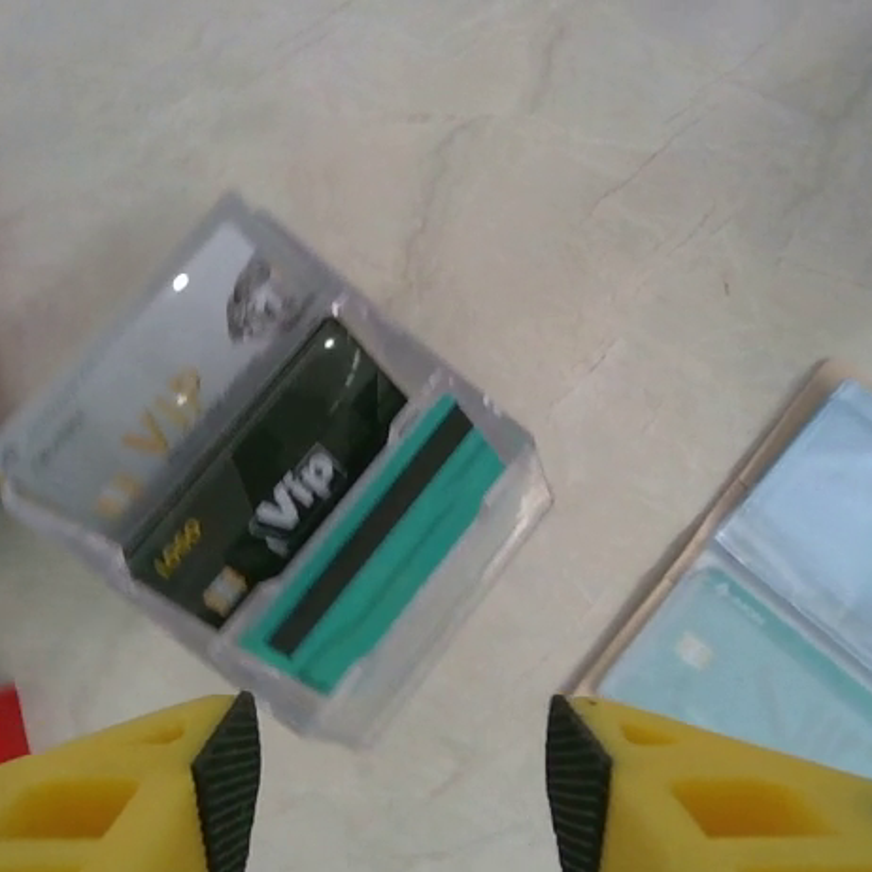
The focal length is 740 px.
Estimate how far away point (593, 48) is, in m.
0.29
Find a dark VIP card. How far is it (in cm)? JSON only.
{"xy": [263, 489], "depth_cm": 20.3}
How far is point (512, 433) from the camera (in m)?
0.21
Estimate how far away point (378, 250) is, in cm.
26.9
